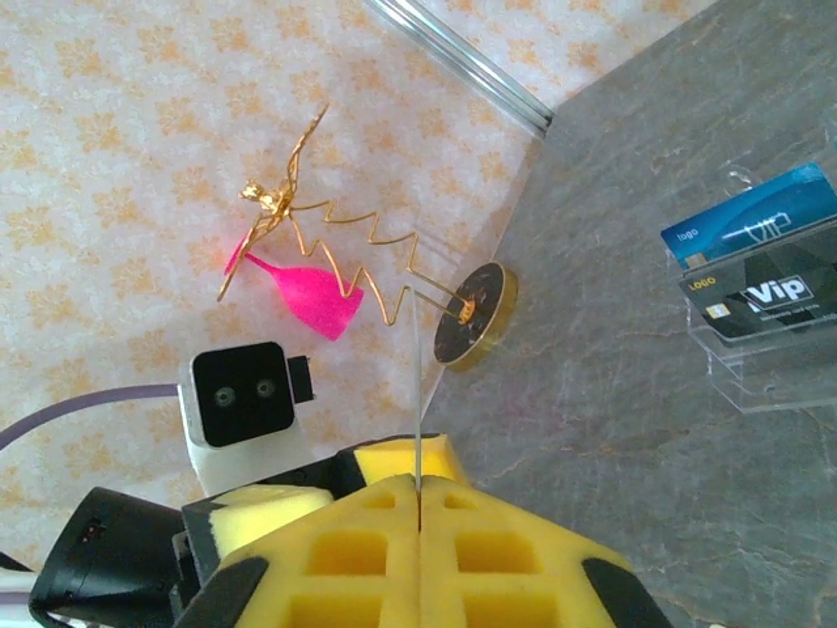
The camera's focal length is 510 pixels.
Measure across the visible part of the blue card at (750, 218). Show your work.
Physical span ≈ 2.9 cm
Edge pixels: (740, 195), (761, 243)
Apparent span = √((761 - 740)² + (243 - 195)²) = 52 px
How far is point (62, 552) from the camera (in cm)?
22.5
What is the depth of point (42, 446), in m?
0.591
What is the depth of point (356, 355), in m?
0.750
